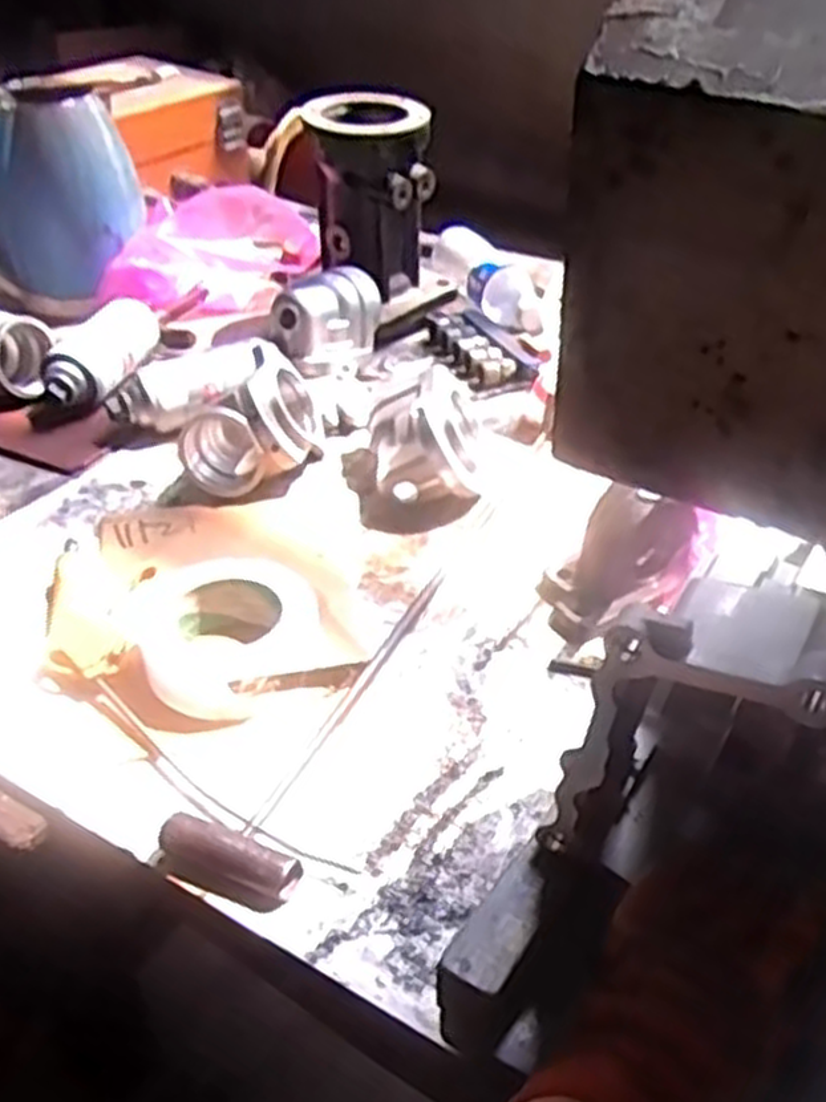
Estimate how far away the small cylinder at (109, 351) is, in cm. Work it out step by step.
Endpoints: (45, 395), (148, 305)
Physical span ≈ 13.4 cm
Span in the image = √((148 − 45)² + (395 − 305)²) = 137 px
Focal length ≈ 1020 px
Depth = focal length × physical span ÷ span in the image = 1020 × 13.4 ÷ 137 = 99.8 cm
